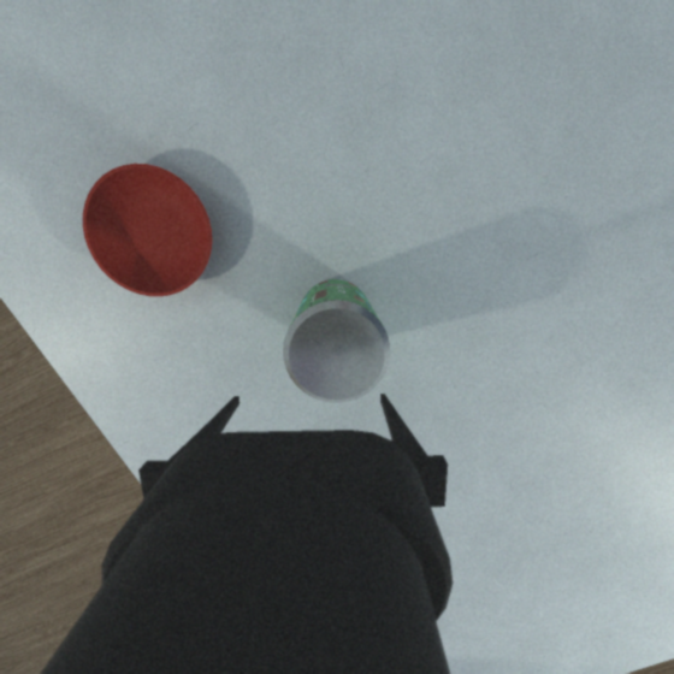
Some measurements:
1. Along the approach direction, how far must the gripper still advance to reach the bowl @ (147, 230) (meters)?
~0.147 meters
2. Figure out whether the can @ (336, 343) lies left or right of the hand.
Right
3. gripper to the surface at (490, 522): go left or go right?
Right
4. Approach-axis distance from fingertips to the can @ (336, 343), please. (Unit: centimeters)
~3.3 centimeters
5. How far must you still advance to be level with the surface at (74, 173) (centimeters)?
~15.0 centimeters
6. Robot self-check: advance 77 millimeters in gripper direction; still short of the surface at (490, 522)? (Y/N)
Y
